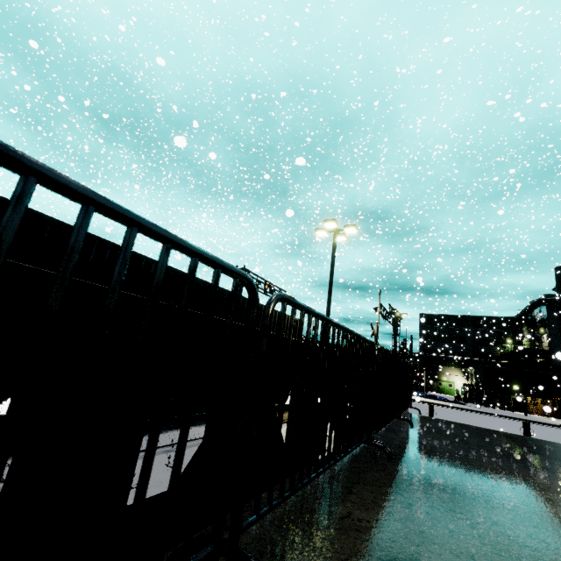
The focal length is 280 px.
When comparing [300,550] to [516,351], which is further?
[516,351]

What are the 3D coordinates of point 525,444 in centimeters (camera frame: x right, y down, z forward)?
(356, 239, 407)

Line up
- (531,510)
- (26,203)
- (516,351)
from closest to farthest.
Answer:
1. (26,203)
2. (531,510)
3. (516,351)

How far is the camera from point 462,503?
5.78 ft

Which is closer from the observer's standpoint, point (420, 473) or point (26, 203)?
point (26, 203)

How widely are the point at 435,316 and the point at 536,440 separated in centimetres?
5884

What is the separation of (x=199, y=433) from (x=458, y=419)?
66.8ft

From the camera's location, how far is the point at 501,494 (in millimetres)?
2004

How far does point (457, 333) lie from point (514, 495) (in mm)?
61885

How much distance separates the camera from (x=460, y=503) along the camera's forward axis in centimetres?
176

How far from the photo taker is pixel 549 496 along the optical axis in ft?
6.91

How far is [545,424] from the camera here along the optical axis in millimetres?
23875

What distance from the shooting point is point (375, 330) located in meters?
17.6

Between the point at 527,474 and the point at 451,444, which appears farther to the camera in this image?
the point at 451,444

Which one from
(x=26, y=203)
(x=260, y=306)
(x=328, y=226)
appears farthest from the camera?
(x=328, y=226)

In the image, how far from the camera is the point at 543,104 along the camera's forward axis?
1082 cm

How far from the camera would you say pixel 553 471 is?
285 cm

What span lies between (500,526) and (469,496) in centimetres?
37

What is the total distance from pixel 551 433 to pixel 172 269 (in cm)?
2736

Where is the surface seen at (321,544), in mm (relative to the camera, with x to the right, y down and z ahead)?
(169, 1096, 1163)

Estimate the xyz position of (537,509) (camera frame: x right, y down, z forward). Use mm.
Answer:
(1682, 1499, 1834)

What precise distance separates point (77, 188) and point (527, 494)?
3.22 meters

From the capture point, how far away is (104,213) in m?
0.57
